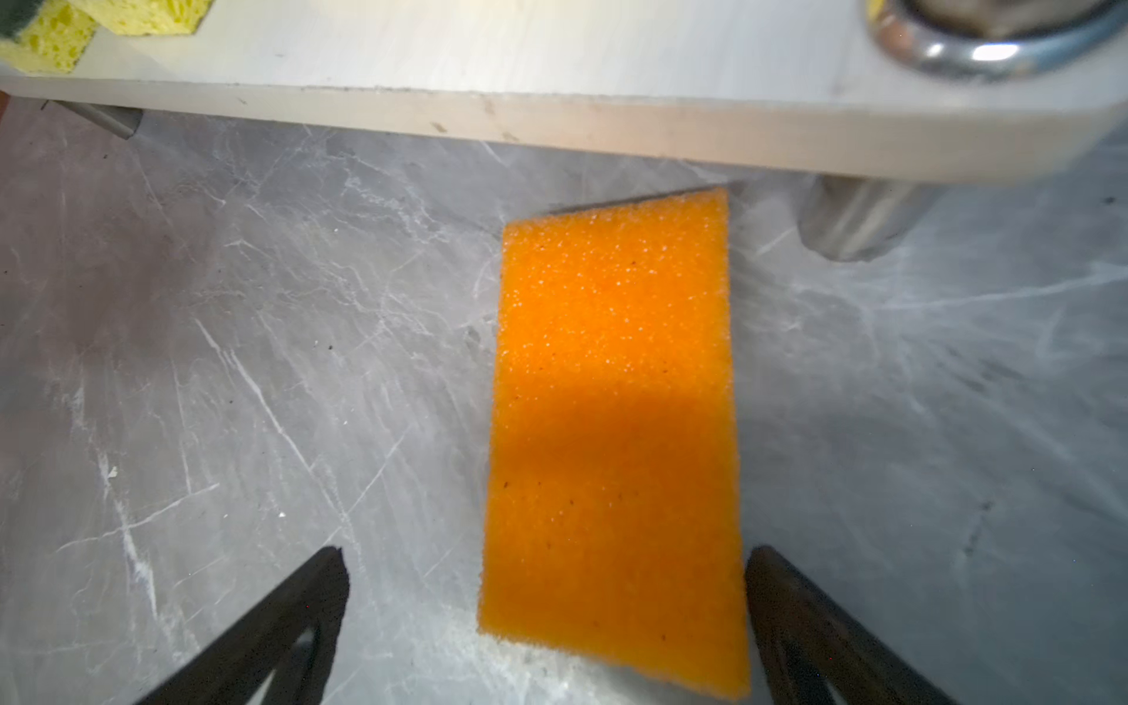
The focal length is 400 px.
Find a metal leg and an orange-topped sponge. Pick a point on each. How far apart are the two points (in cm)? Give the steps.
Metal leg: pixel (859, 214), depth ≈ 9.4 cm
Orange-topped sponge: pixel (613, 578), depth ≈ 9.8 cm
Offset in the image plane ≈ 10.2 cm
Depth offset = 9.8 − 9.4 = 0.4 cm
Total distance = √(offset in the image plane² + depth offset²) = √(10.2² + 0.4²) = 10.2 cm
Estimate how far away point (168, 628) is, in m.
0.18
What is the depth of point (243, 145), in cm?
23.8
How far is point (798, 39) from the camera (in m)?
0.06
